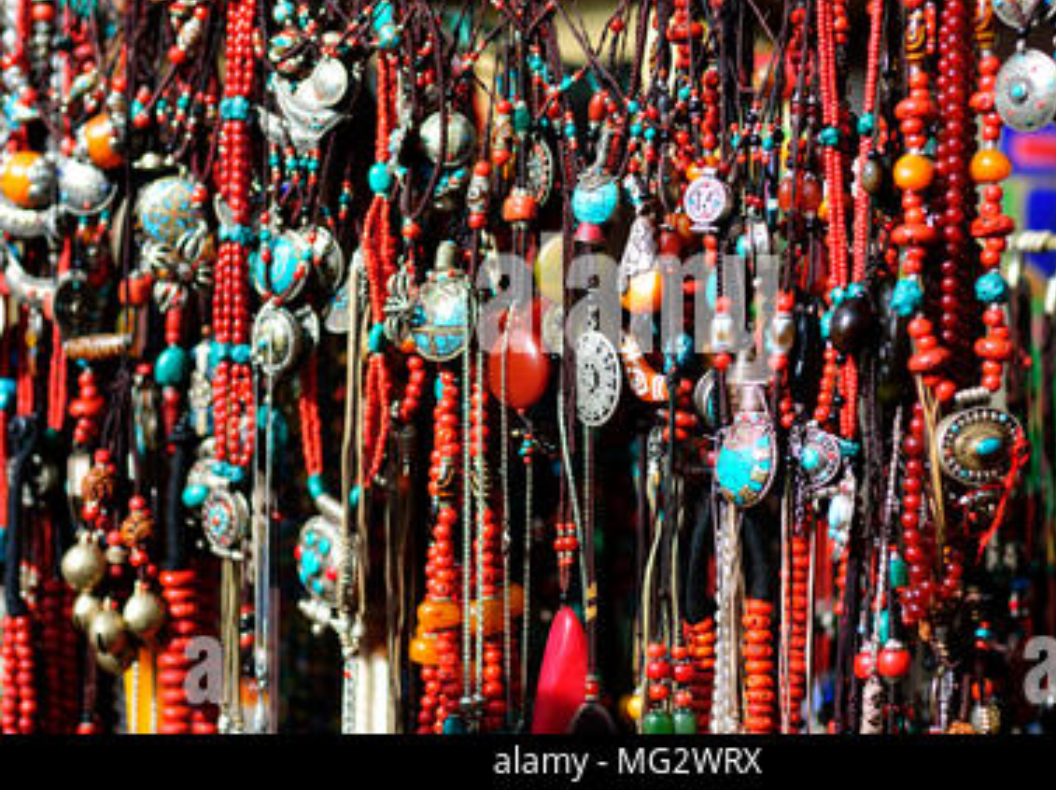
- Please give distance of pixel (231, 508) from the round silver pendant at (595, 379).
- About 19.7 centimeters
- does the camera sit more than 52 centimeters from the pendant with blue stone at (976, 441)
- Yes
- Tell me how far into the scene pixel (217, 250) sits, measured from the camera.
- About 115.9 centimeters
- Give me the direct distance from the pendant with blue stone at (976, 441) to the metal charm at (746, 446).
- About 9.7 centimeters
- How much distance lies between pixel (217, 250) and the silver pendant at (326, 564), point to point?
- About 16.1 centimeters
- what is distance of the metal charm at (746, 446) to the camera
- About 100.3 centimeters
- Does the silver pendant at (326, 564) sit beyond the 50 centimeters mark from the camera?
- Yes
